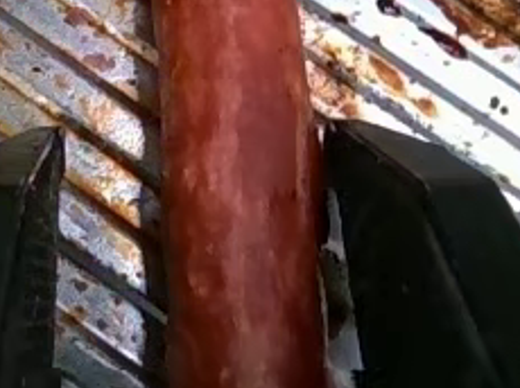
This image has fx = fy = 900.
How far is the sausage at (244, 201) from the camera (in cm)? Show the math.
Physical size ≈ 1.8 cm
Endpoints: (161, 204), (322, 199)
Size in the image = sqrt((322 - 161)^2 + (204 - 199)^2) = 161 px
Distance = focal length * physical size / size in the image = 900 * 1.8 / 161 = 10.1 cm
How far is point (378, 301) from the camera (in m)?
0.083
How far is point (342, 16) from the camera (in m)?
0.123
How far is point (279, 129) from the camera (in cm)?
10.0
